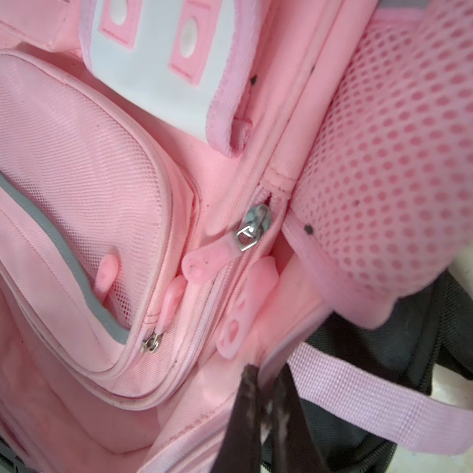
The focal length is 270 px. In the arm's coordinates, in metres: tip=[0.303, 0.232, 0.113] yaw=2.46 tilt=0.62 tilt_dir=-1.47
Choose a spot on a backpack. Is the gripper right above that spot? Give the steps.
Backpack: at (65, 172)
Where the gripper would land: (278, 366)
Gap right in the picture: about -0.140 m
Gap up in the picture: about 0.080 m
Picture right, in the arm's axes = (cos(yaw), sin(yaw)) = (cos(2.46), sin(2.46)) = (-0.777, 0.630)
Picture up, in the arm's axes = (-sin(yaw), cos(yaw)) = (-0.630, -0.777)
Move = gap right * picture right + gap up * picture up = -0.140 * (-0.777, 0.630) + 0.080 * (-0.630, -0.777) = (0.058, -0.150) m
New position = tip + move = (0.303, 0.232) + (0.058, -0.150) = (0.361, 0.082) m
Distance to move = sqrt(0.058^2 + (-0.150)^2) = 0.161 m
Lined up (within 0.02 m)? 0.161 >= 0.02, so no
